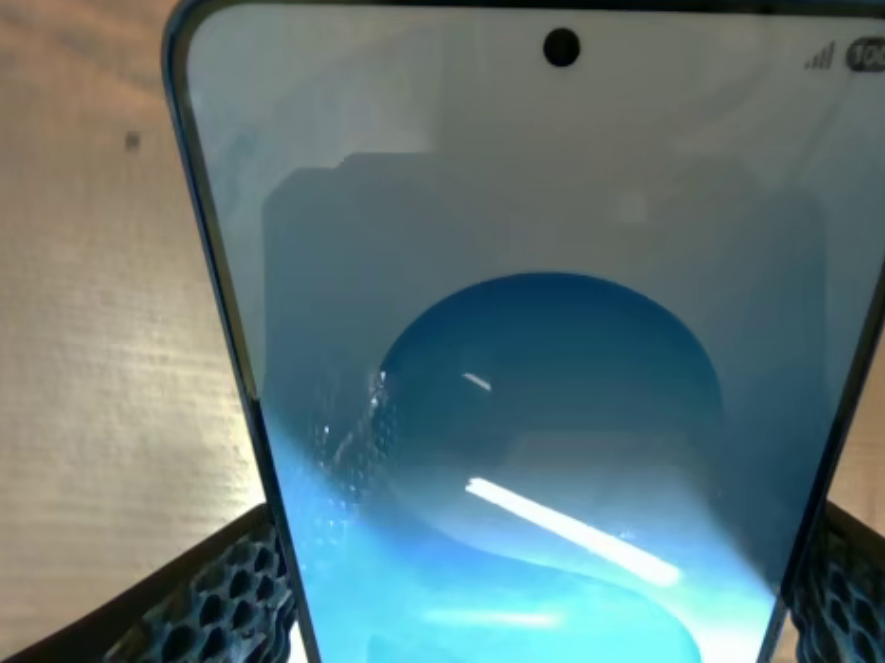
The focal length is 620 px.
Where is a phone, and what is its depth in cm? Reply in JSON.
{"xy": [557, 190], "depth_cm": 6.7}
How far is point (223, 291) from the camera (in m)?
0.07
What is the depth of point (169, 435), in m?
0.21
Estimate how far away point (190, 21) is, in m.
0.06
